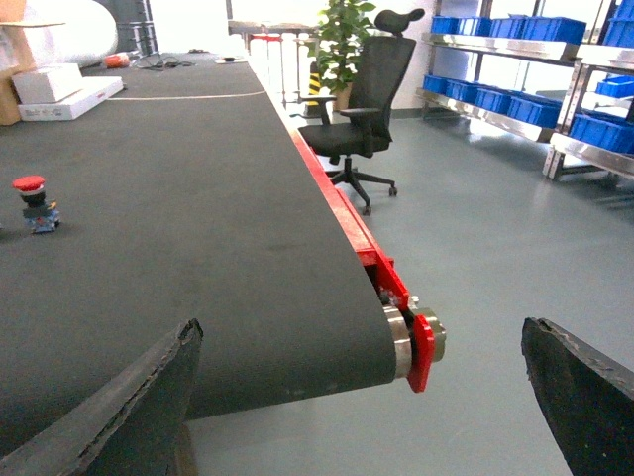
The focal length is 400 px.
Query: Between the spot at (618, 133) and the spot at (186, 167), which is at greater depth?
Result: The spot at (618, 133).
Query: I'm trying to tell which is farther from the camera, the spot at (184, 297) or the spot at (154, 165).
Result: The spot at (154, 165).
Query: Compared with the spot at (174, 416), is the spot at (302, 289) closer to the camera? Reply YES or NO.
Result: NO.
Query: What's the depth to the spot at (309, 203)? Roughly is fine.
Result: Roughly 69 cm.
